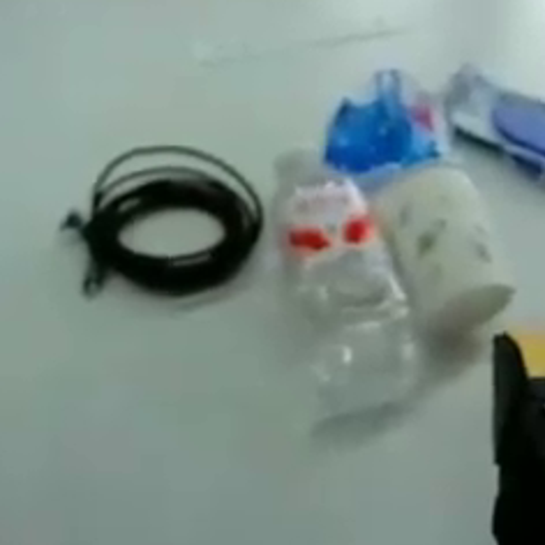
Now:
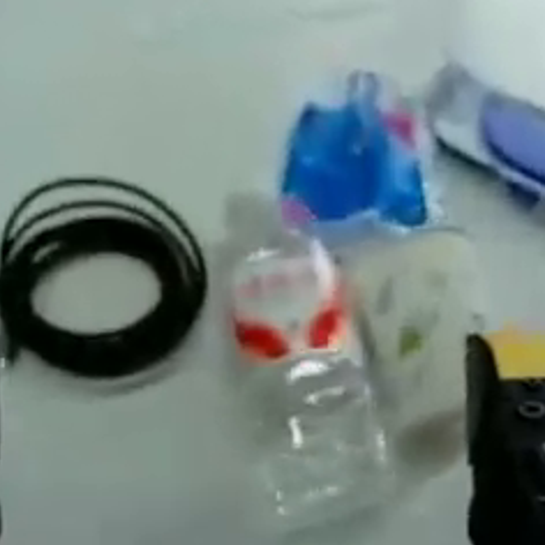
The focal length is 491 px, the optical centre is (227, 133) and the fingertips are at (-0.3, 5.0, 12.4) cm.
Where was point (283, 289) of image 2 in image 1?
[323, 204]
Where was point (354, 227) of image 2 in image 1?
[379, 175]
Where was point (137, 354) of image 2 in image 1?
[203, 278]
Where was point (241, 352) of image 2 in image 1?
[292, 255]
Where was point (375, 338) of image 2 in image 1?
[399, 247]
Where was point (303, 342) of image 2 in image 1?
[340, 239]
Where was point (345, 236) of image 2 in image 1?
[372, 181]
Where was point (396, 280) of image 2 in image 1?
[412, 203]
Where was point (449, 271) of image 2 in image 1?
[454, 195]
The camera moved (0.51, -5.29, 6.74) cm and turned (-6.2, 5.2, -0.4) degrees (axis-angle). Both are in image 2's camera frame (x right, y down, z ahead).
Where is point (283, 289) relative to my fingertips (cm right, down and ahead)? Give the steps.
Same point in image 1: (323, 204)
Lens distortion: small
Corrected for the turn = (323, 204) rotated by (6.2, -5.2, 0.4) degrees = (276, 150)
Disparity in y = 150 - 289 = -139 px
Pixels from centre = 150 - 133 = 17 px
Depth = (focal length * move down - pixels from centre * move ahead) / disparity = (491 * (-5.29) - 17 * 6.74) / (-139) = (-2597.39 - 114.58) / (-139) = -2711.97 / (-139) = 19.5 cm
Right of the camera: about 2.4 cm
Down from the camera: about 6.5 cm
Offset = (right, down, depth) - fingertips = (2.4, 6.5, 19.5) - (-0.3, 5.0, 12.4) = (2.7, 1.5, 7.1) cm
Between the fingers? no
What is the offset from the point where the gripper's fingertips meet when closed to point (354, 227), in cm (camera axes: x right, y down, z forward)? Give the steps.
Same point in image 1: (379, 175)
Lens distortion: small
Corrected for the turn = (379, 175) rotated by (6.2, -5.2, 0.4) degrees = (331, 122)
Disparity in y = 122 - 227 = -105 px
Pixels from centre = 122 - 133 = -11 px
Depth = (focal length * move down - pixels from centre * move ahead) / disparity = (491 * (-5.29) - (-11) * 6.74) / (-105) = (-2597.39 - (-74.14)) / (-105) = -2523.25 / (-105) = 24.0 cm
Right of the camera: about 6.5 cm
Down from the camera: about 4.8 cm
Offset = (right, down, depth) - fingertips = (6.5, 4.8, 24.0) - (-0.3, 5.0, 12.4) = (6.8, -0.2, 11.6) cm
Between the fingers? no
